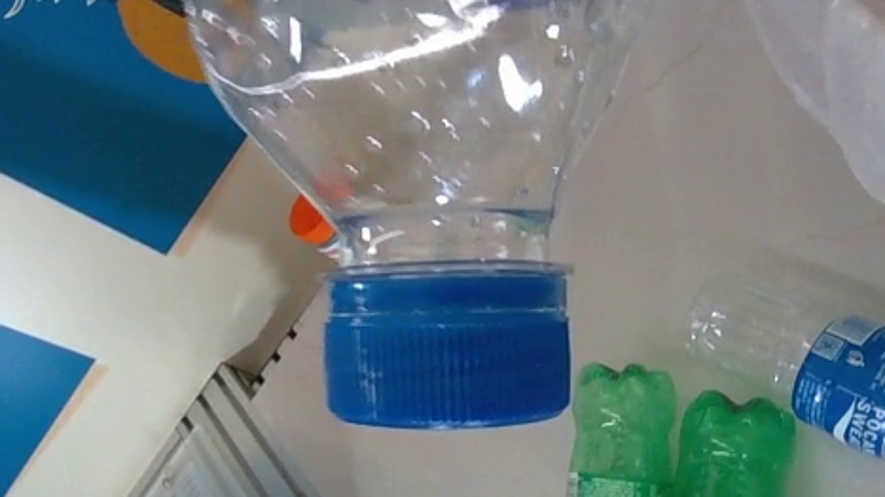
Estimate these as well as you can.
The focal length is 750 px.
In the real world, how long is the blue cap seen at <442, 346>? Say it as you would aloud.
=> Three centimetres
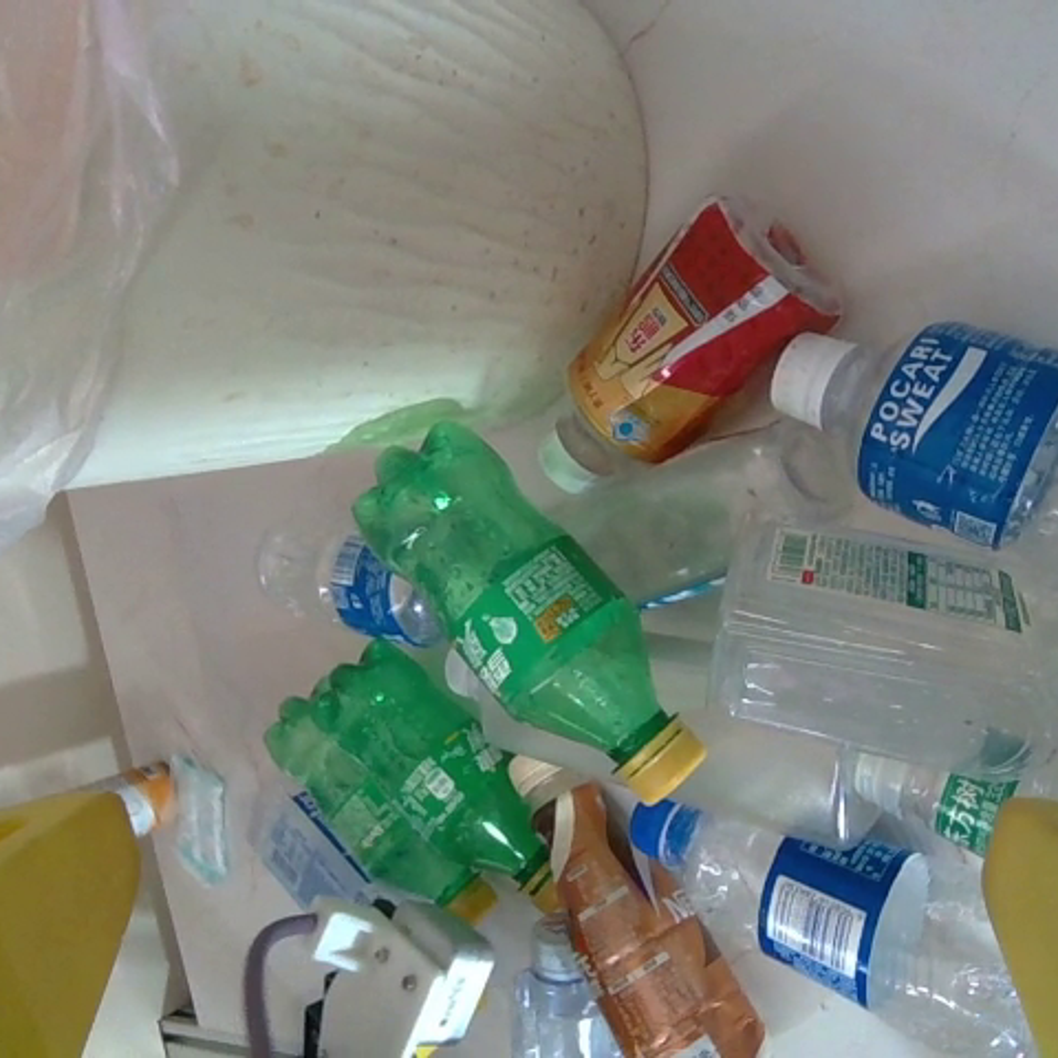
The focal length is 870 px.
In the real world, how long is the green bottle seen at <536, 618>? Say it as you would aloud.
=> Sixteen centimetres
